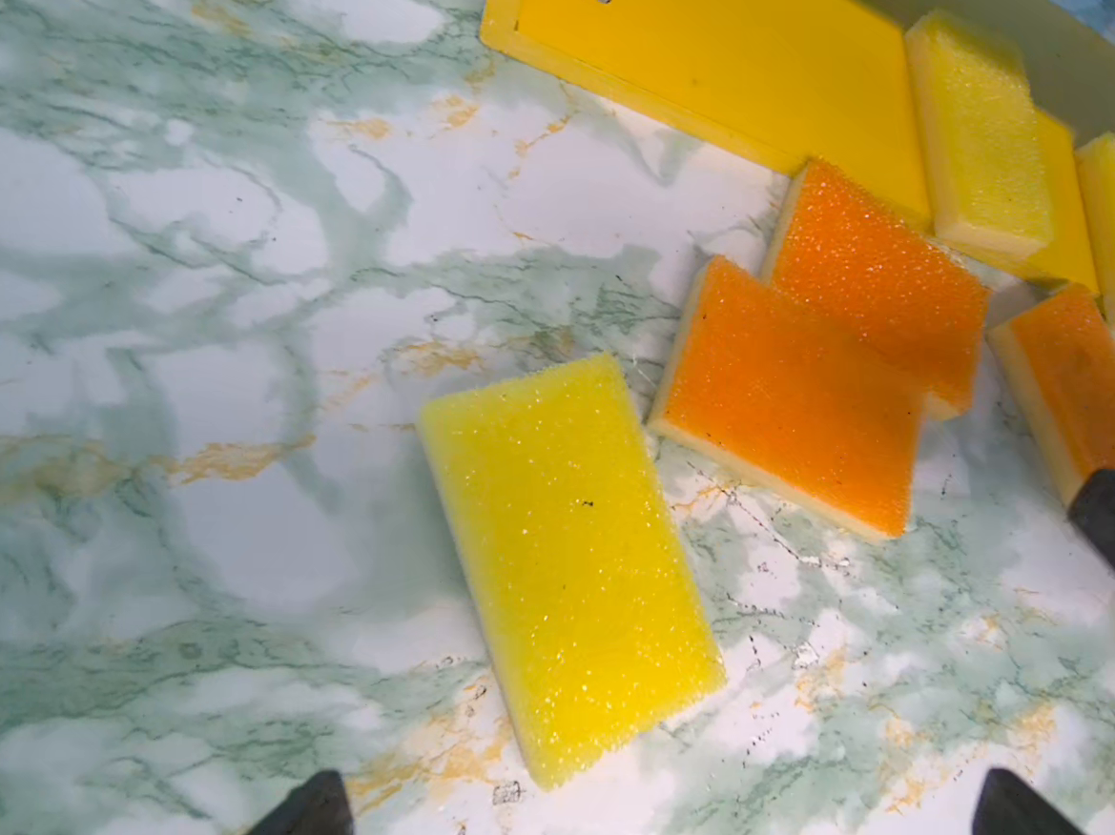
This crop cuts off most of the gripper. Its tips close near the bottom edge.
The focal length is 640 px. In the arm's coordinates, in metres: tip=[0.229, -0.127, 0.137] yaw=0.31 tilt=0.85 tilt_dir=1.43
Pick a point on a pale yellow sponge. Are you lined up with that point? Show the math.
Pale yellow sponge: pixel (546, 478)
Where the gripper would land if it went straight down: (473, 712)
Error right in the picture ~ 0.015 m
Error up in the picture ~ 0.069 m
Picture right, in the arm's axes = (cos(yaw), sin(yaw)) = (cos(0.31), sin(0.31)) = (0.952, 0.305)
Picture up, in the arm's axes = (-sin(yaw), cos(yaw)) = (-0.305, 0.952)
Move = error right * picture right + error up * picture up = 0.015 * (0.952, 0.305) + 0.069 * (-0.305, 0.952) = (-0.007, 0.070) m
New position = tip + move = (0.229, -0.127) + (-0.007, 0.070) = (0.222, -0.057) m
Length of the move = sqrt((-0.007)**2 + 0.070**2) = 0.070 m
Lined up (within 0.02 m)? 0.070 >= 0.02, so no
